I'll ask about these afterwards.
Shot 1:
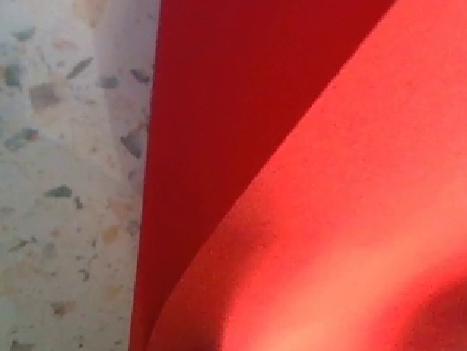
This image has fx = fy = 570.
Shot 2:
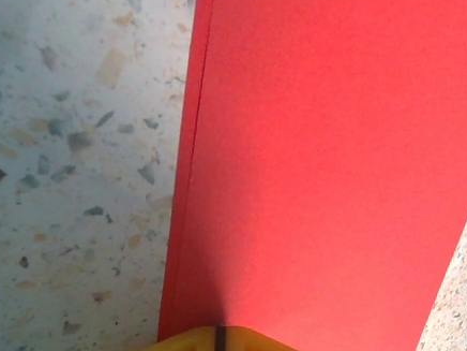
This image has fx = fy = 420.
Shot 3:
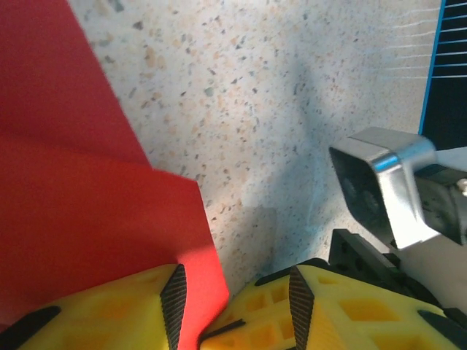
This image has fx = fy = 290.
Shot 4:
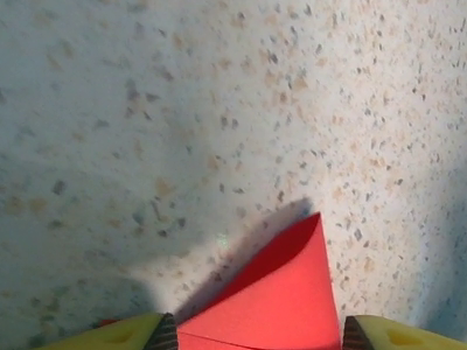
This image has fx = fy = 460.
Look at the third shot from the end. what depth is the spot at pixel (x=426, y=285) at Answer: The spot at pixel (x=426, y=285) sits about 14.7 centimetres away.
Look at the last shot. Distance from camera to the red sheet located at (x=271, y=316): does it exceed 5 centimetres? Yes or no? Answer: yes
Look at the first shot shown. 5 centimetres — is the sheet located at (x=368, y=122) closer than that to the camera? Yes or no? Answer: no
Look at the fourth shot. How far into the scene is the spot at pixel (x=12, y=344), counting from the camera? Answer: Around 7.6 centimetres.
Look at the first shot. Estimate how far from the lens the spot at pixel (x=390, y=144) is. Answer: Roughly 9.5 centimetres.
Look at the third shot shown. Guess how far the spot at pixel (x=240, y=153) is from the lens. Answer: Roughly 12.4 centimetres from the viewpoint.
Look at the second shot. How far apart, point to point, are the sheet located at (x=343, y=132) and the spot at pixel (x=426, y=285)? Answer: About 8.5 centimetres apart.
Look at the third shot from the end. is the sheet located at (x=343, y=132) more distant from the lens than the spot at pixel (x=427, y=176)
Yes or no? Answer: no
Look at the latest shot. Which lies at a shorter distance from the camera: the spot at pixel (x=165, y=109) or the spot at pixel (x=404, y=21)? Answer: The spot at pixel (x=165, y=109), I think.
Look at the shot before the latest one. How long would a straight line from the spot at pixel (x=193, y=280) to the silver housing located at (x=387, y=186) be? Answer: Approximately 8.1 centimetres.
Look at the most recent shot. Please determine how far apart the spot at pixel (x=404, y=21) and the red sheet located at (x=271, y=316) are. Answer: ~9.8 centimetres
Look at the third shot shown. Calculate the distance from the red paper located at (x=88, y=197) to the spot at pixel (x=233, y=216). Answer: Roughly 7.2 centimetres.
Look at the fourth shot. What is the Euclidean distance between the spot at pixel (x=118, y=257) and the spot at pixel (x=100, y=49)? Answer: I'd say 3.8 centimetres.
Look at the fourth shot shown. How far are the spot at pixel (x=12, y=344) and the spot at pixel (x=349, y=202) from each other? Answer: Straight line: 9.8 centimetres.
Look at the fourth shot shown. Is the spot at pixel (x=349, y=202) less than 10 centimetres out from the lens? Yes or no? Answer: no
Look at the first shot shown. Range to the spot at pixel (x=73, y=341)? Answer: The camera is 7.5 centimetres from the spot at pixel (x=73, y=341).
